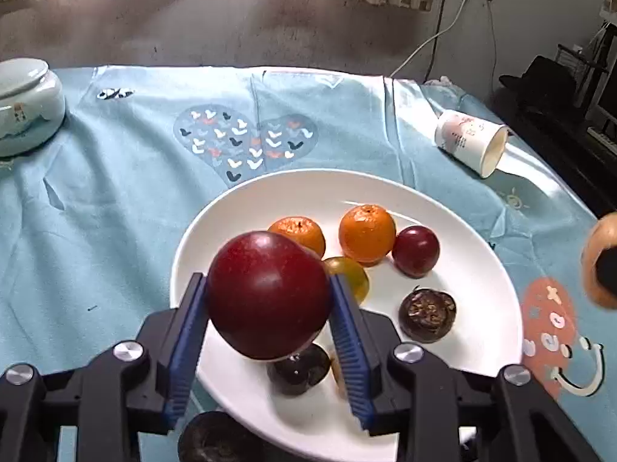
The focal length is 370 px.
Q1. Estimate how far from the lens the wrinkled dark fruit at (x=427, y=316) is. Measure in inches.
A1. About 8.9 in from the camera.

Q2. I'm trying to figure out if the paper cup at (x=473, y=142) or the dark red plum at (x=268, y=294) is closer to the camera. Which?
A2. The dark red plum is in front.

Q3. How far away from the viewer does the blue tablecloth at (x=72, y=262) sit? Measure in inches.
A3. Around 10.3 in.

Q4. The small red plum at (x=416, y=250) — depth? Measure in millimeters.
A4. It's roughly 270 mm from the lens.

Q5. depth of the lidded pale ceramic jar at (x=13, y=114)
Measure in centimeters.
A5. It's roughly 32.9 cm from the lens.

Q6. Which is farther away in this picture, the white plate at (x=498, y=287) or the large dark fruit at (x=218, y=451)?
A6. the white plate

